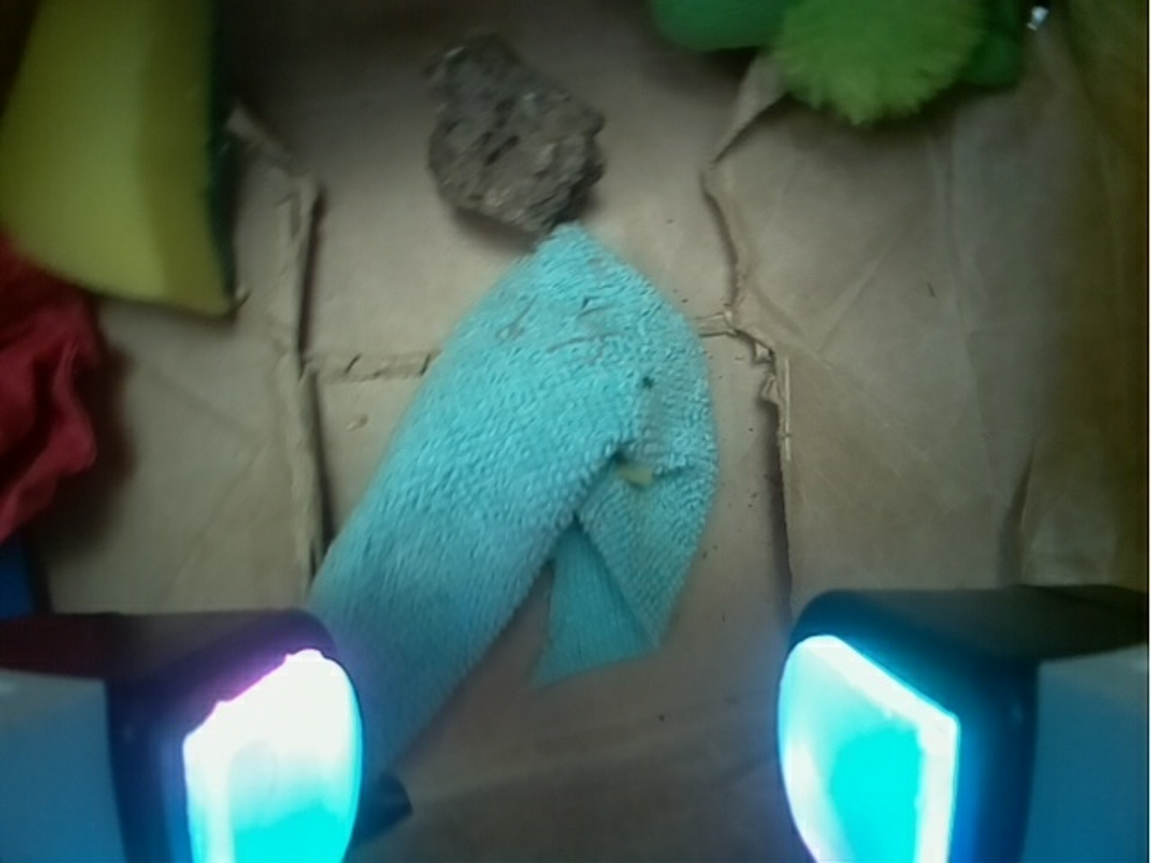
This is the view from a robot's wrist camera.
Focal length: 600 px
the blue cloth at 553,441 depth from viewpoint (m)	0.105
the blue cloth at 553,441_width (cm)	6.7
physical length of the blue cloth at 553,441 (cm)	10.0
